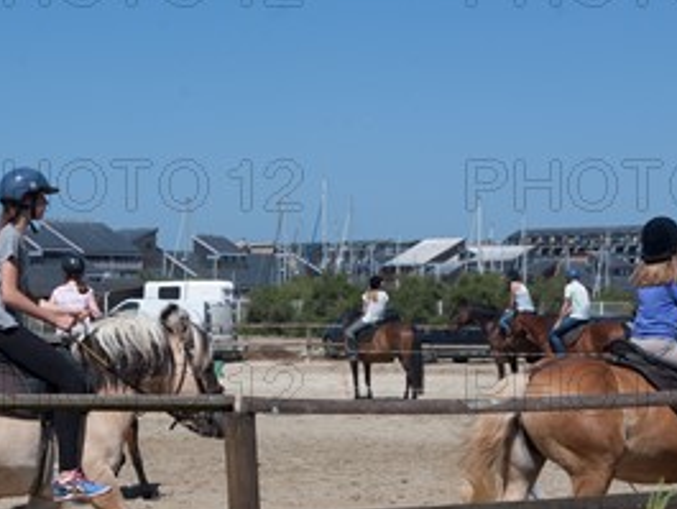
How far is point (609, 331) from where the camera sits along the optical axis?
19373 millimetres

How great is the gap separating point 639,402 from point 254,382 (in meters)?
21.2

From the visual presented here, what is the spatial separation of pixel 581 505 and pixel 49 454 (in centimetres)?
267

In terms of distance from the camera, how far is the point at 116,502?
8.42m

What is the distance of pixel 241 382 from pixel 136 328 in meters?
19.4

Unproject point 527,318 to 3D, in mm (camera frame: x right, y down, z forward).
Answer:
(2655, 902, 23791)

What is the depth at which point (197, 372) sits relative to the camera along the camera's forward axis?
9.18 metres

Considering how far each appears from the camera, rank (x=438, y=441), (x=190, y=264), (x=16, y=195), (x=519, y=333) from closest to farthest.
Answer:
(x=16, y=195) < (x=438, y=441) < (x=519, y=333) < (x=190, y=264)

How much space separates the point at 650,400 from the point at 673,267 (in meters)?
1.77

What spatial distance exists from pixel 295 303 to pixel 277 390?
27862 mm

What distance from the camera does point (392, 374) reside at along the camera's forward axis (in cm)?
3316

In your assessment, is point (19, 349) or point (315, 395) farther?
point (315, 395)

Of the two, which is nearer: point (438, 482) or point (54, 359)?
point (54, 359)

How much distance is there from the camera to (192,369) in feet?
30.1

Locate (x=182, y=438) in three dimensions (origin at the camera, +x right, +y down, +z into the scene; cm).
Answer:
(-179, 212, 1912)

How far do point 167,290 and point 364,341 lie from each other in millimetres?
18205

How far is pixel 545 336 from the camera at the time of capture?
77.4ft

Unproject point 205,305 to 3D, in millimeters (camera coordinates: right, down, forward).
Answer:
(-3463, 1335, 43331)

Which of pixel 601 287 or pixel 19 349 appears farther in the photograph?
pixel 601 287

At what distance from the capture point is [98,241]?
6923 cm

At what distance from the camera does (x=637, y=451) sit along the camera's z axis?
9223mm

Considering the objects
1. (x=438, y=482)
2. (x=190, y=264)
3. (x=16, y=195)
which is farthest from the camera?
(x=190, y=264)

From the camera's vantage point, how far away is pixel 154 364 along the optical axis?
8.94 meters
